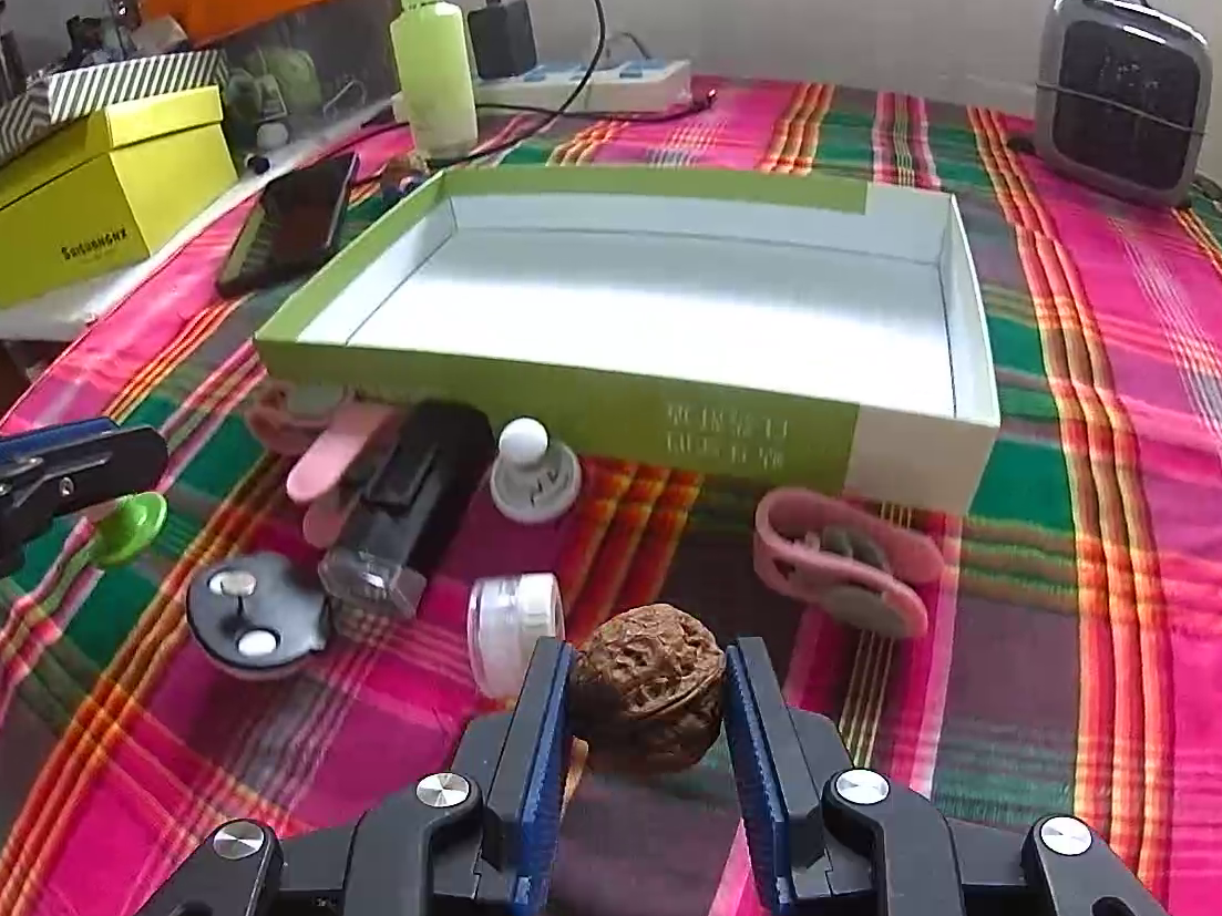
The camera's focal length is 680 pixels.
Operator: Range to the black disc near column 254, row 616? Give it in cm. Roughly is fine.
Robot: I'd estimate 16 centimetres.
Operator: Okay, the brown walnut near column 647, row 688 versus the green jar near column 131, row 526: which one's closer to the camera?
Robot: Pretty sure it's the brown walnut.
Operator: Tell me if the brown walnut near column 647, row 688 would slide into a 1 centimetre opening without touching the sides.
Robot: No
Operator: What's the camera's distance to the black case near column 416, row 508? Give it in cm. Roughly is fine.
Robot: 17 centimetres.
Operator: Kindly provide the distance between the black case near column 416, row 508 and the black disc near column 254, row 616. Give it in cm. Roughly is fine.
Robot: About 5 centimetres apart.
